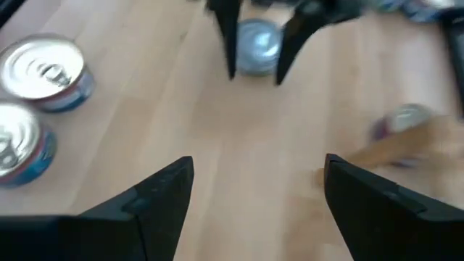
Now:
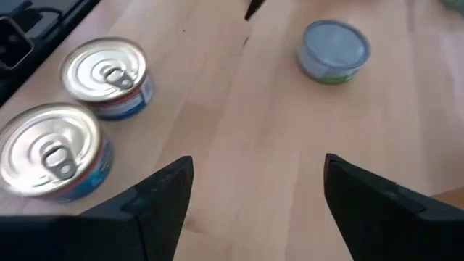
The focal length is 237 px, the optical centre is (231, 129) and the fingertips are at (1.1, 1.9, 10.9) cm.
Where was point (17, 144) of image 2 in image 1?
out of view
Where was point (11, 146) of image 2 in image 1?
out of view
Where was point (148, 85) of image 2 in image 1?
[87, 79]
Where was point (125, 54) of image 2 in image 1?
[62, 52]
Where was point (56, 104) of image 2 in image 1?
out of view
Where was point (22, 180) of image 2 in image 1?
out of view
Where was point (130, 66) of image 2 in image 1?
[67, 63]
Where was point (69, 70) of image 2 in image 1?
[5, 67]
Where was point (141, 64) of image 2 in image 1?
[78, 62]
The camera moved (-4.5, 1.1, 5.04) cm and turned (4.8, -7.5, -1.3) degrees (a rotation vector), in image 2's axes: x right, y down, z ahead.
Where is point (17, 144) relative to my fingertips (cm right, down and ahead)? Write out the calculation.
Match in image 1: out of view, so can't triangulate
Depth by eye ≈ 19.4 cm
Right of the camera ≈ -17.8 cm
Down from the camera ≈ 1.3 cm
Offset = (right, down, depth) - fingertips = (-17.8, 1.3, 19.4) - (1.1, 1.9, 10.9) = (-18.9, -0.6, 8.5) cm
Between the fingers? no
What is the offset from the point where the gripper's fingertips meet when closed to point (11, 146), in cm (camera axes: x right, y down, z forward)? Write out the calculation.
Match in image 1: out of view, so can't triangulate
Depth by eye ≈ 19.3 cm
Right of the camera ≈ -18.1 cm
Down from the camera ≈ 1.4 cm
Offset = (right, down, depth) - fingertips = (-18.1, 1.4, 19.3) - (1.1, 1.9, 10.9) = (-19.2, -0.5, 8.4) cm
Between the fingers? no
